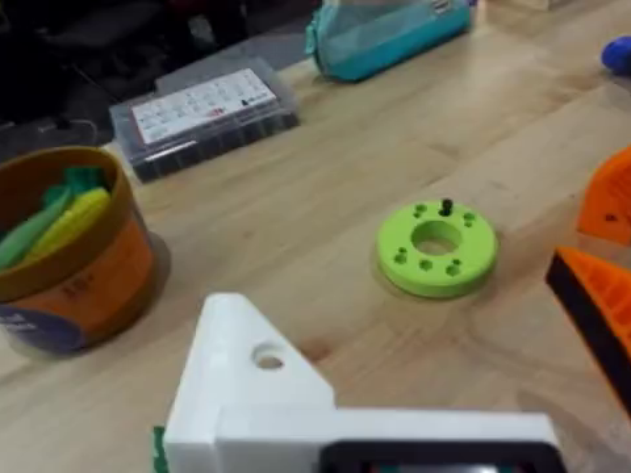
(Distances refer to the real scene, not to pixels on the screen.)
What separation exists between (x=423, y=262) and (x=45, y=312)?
0.859 feet

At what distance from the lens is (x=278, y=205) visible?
0.453 meters

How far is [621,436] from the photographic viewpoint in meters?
0.261

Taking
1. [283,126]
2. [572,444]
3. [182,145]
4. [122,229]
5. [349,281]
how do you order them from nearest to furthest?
[572,444], [122,229], [349,281], [182,145], [283,126]

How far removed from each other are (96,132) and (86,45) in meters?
0.499

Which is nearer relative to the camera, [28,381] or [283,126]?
[28,381]

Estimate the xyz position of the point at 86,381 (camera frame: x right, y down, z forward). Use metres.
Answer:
(-0.164, 0.104, 0.346)

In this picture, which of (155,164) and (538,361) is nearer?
(538,361)

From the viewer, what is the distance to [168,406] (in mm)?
320

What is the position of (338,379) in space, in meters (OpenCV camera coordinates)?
(0.015, 0.094, 0.314)

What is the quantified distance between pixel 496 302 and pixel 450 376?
69 mm

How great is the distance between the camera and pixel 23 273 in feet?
0.974

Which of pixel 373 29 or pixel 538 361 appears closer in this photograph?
pixel 538 361

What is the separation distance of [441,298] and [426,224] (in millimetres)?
64

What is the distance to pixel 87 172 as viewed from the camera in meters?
0.363

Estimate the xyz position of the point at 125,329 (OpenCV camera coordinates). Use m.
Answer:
(-0.147, 0.072, 0.374)

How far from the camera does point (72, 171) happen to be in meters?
0.362

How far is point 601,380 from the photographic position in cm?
28.5

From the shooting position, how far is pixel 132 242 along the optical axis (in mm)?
351

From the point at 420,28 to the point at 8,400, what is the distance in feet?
1.933

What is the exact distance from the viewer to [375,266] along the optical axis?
379mm

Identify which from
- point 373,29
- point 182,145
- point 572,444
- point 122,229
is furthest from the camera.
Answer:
point 373,29

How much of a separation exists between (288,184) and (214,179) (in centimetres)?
8.2
